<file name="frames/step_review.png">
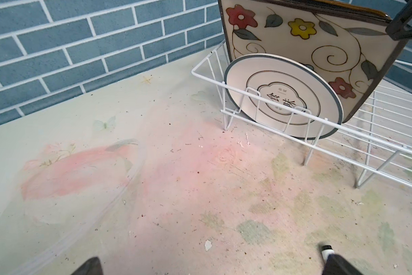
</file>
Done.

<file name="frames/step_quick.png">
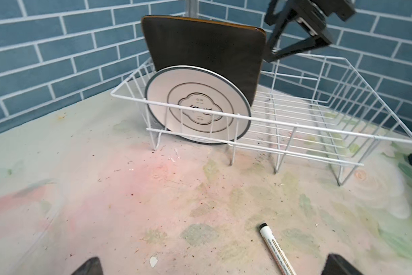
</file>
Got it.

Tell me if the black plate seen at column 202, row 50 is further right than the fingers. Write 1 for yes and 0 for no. 0
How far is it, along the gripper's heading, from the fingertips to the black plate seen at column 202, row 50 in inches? Around 12.9 in forward.
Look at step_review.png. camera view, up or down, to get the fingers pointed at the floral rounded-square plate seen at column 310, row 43 Looks like up.
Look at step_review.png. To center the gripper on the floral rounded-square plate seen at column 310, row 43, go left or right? Going by the photo, right.
